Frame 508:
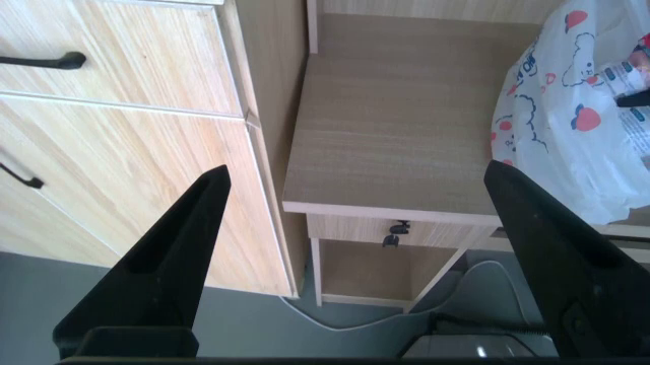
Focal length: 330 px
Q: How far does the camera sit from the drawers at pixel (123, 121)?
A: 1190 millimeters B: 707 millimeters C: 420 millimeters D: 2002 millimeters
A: C
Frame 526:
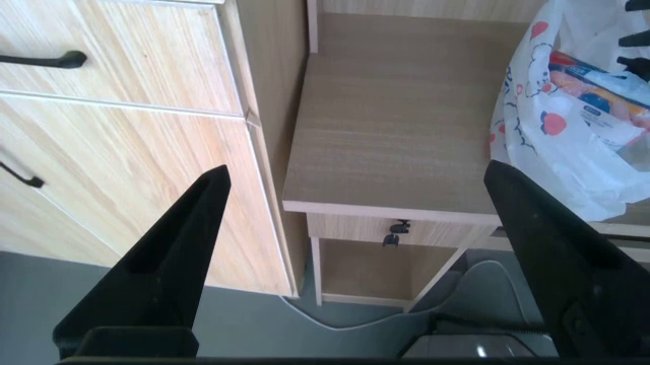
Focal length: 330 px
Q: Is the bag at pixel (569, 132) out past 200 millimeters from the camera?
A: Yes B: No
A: A
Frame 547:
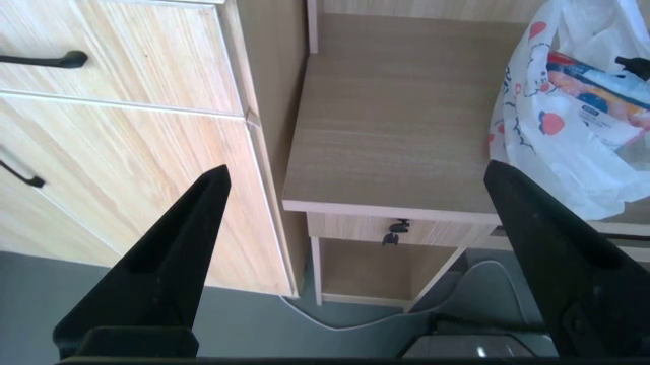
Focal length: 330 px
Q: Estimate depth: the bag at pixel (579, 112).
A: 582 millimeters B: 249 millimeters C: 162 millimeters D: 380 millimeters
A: D
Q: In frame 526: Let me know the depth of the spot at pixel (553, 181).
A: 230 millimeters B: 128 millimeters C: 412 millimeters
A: C
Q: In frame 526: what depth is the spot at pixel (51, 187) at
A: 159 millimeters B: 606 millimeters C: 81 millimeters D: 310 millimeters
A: B
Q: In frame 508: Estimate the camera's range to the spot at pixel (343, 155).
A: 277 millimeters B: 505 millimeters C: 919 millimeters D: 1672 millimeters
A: B
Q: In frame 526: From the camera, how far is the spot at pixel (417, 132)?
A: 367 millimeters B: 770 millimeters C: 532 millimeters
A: C
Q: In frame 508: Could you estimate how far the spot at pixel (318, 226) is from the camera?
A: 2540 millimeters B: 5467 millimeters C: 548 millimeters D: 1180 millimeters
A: C
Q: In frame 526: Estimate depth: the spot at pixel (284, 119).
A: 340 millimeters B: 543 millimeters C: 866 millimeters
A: B
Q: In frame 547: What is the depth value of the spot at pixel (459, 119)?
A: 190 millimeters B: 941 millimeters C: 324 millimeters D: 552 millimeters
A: D
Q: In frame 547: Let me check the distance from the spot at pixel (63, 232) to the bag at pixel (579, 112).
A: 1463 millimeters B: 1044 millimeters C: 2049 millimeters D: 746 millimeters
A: B
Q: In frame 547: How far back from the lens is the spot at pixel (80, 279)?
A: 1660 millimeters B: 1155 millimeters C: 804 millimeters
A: B
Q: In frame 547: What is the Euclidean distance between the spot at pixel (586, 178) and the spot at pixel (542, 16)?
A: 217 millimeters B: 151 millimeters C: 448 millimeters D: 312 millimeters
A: A
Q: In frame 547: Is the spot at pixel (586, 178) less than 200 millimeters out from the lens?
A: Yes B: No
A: B
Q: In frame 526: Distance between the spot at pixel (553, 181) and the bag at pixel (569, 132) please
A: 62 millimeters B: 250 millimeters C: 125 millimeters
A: A
